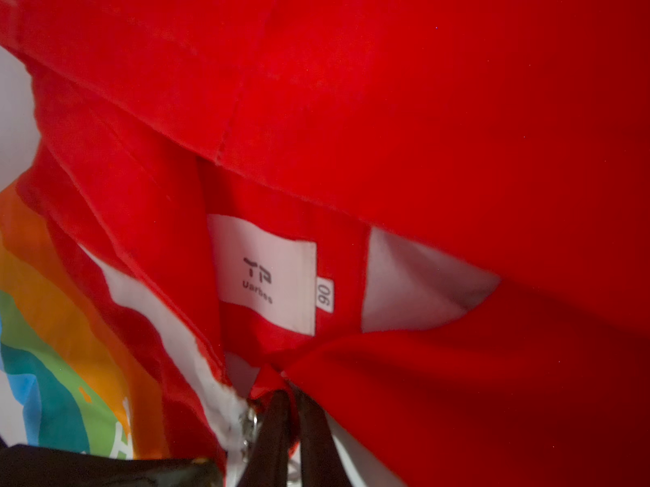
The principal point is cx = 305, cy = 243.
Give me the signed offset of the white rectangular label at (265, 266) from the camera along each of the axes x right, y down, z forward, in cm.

(-1.3, 0.8, 9.9)

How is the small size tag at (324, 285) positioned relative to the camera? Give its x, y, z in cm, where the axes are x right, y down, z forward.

(0.8, 1.3, 8.9)

